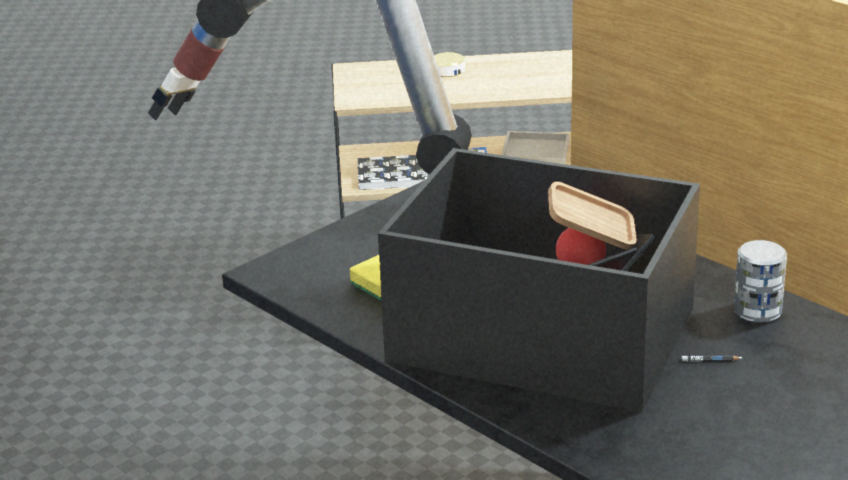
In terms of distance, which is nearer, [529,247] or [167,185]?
[529,247]

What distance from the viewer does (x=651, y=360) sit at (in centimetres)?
220.8

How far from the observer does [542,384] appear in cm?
225.1

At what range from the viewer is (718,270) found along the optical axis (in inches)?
100.31

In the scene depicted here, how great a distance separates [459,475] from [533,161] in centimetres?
136.4

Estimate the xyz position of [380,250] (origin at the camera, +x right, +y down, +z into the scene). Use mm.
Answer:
(-63, 15, 2251)

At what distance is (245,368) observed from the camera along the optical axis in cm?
403.9

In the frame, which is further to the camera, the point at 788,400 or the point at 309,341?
the point at 309,341

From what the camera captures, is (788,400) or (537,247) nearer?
(788,400)

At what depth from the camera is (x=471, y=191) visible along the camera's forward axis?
2494mm

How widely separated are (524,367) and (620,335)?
165mm

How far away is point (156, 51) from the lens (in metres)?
6.016

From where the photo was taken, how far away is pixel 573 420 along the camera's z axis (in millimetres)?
2194

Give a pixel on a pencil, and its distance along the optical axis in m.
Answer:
(709, 358), 2.310 m

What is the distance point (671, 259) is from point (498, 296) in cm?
25.6

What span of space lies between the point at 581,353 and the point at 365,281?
0.456 metres

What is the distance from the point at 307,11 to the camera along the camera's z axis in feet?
20.824

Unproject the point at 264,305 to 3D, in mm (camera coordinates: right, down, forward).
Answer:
(-260, 107, 2531)
